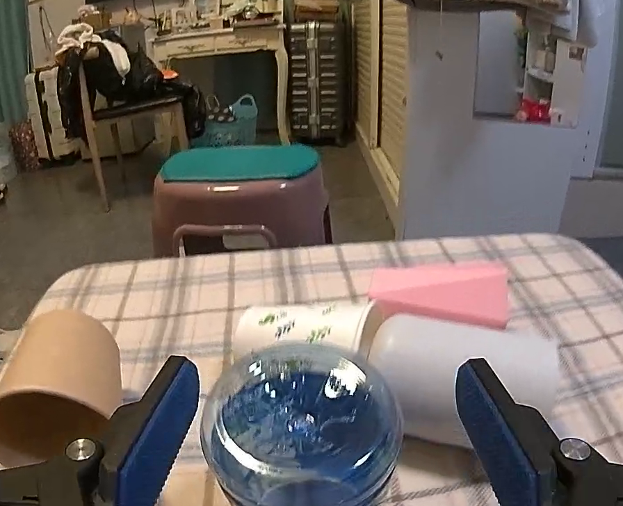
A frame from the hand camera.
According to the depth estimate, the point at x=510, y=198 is 51.2 in from the camera.
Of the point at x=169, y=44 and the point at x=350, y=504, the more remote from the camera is the point at x=169, y=44.
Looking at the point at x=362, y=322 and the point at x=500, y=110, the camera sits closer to the point at x=362, y=322.
